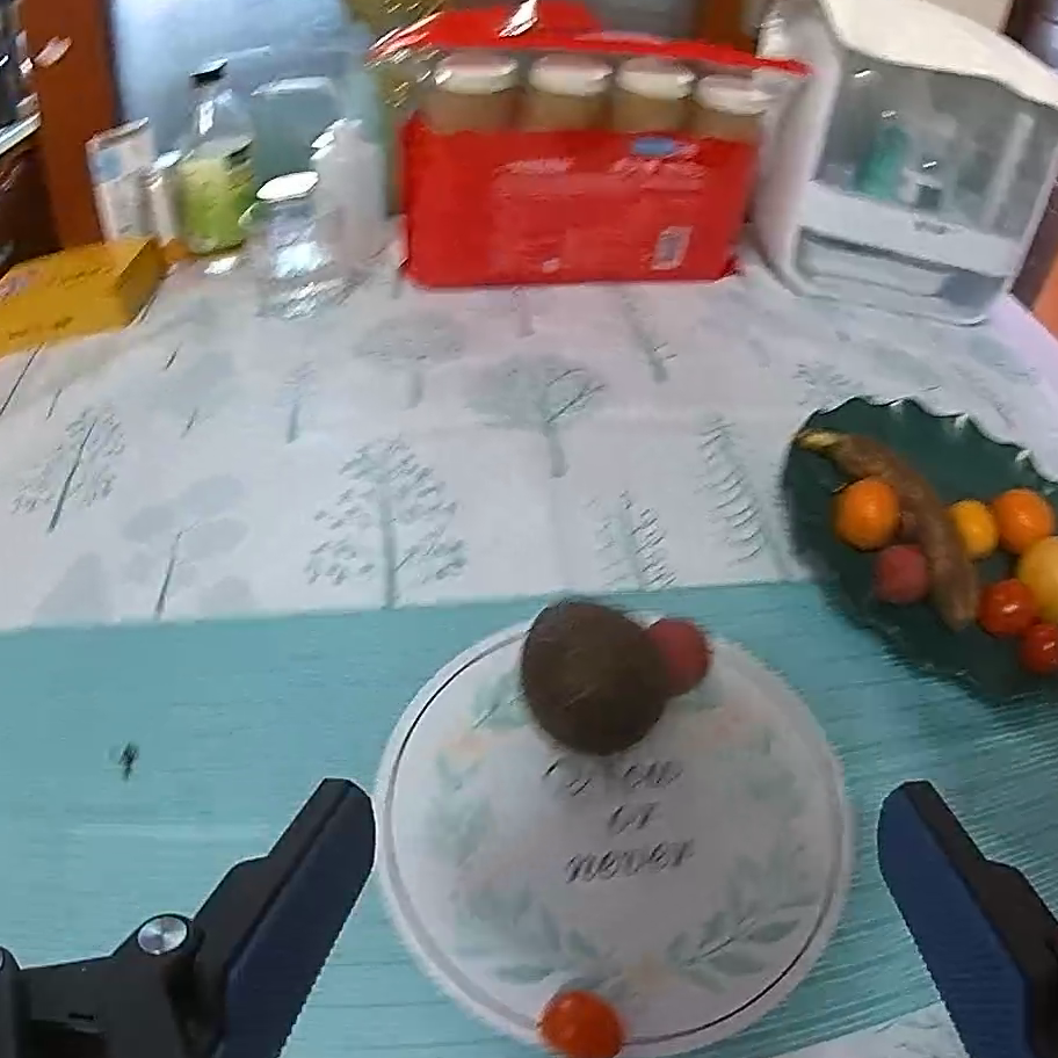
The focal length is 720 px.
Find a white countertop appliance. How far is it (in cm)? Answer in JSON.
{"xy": [914, 156], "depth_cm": 49.5}
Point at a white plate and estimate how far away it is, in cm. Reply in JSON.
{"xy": [676, 878], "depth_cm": 27.1}
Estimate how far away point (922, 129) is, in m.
0.477
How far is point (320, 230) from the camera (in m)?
0.461
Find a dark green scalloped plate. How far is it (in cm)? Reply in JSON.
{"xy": [966, 464], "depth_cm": 45.1}
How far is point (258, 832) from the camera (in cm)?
25.6
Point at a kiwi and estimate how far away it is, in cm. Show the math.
Location: (593, 674)
Endpoints: (527, 635), (656, 722)
Size in the image = sqrt((656 - 527)^2 + (722 - 635)^2) = 156 px
Physical size ≈ 6.0 cm
Depth = focal length * physical size / size in the image = 720 * 6.0 / 156 = 27.7 cm
